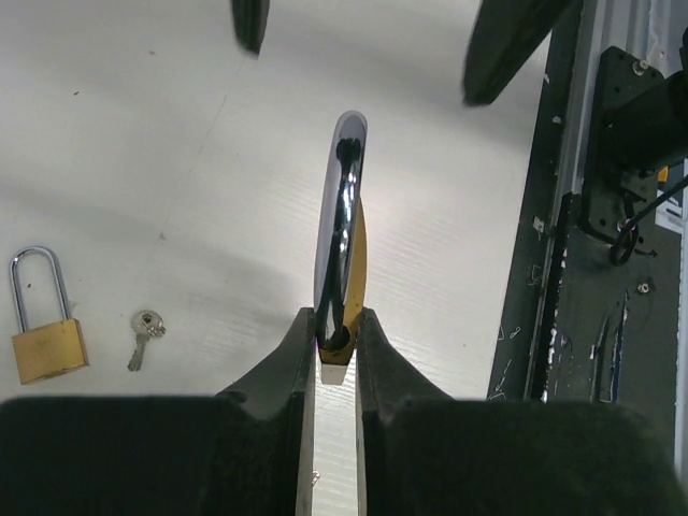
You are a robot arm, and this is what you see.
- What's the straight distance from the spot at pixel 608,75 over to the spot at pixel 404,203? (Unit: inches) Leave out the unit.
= 10.0
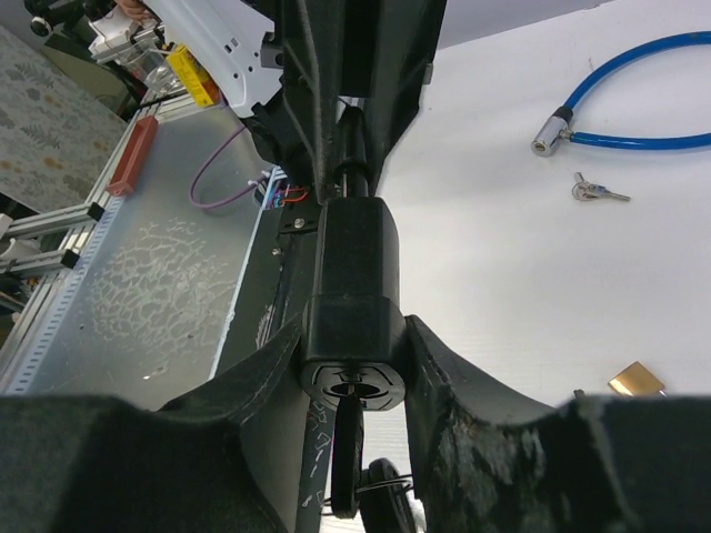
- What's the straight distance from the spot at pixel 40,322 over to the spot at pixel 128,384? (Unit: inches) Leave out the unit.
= 10.9
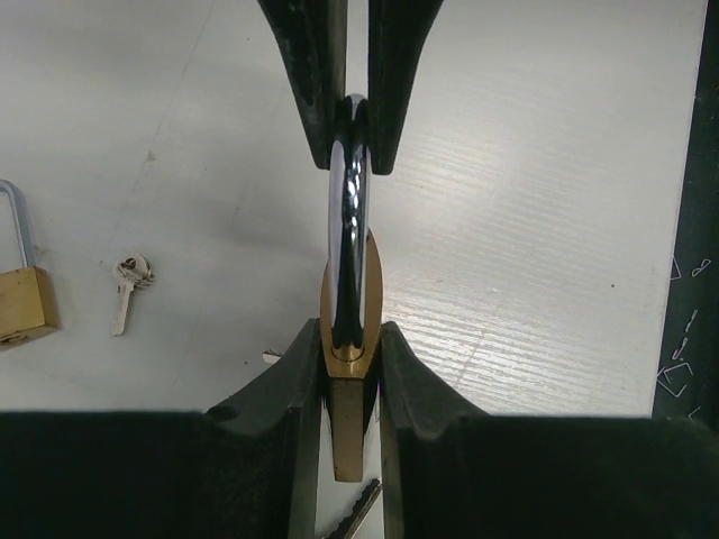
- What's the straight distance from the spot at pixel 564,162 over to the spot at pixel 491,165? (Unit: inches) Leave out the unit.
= 1.4
